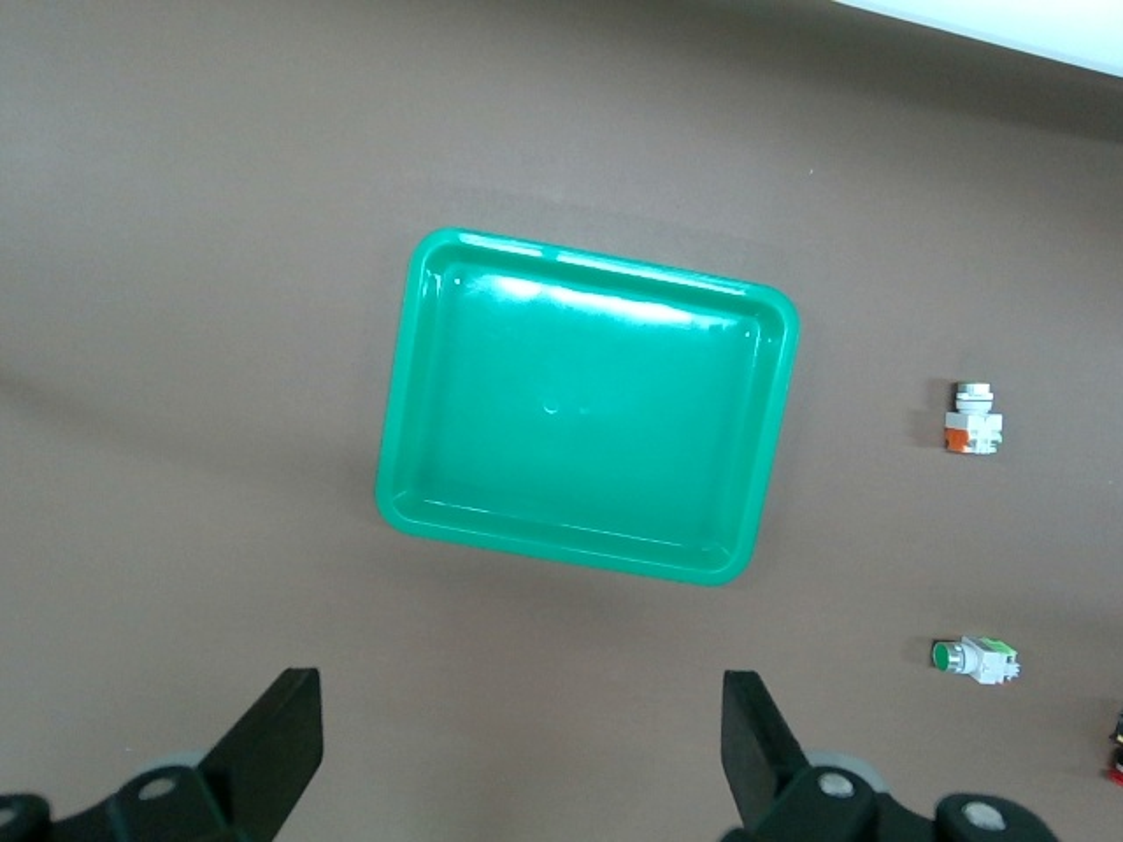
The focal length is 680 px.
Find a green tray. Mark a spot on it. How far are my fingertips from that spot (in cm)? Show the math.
Where the fingertips would meet: pixel (524, 685), depth: about 16.4 cm
Green tray: pixel (579, 553), depth: about 59.4 cm
Ahead = object depth - fingertip depth = 59.4 - 16.4 = 43.0 cm
Right of the fingertips: about 2.2 cm
Down from the fingertips: about 4.6 cm
Distance = sqrt(ahead^2 + right^2 + down^2) = sqrt(43.0^2 + 2.2^2 + 4.6^2) = 43.3 cm
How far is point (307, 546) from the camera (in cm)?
61.8
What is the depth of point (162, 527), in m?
0.614
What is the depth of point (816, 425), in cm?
61.2
